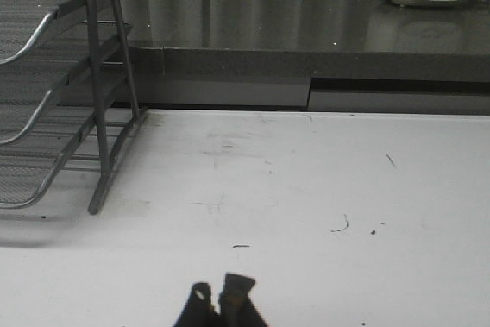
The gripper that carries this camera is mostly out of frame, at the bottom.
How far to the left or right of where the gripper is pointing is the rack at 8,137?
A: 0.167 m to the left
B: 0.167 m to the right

A

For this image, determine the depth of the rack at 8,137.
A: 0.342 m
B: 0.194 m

A

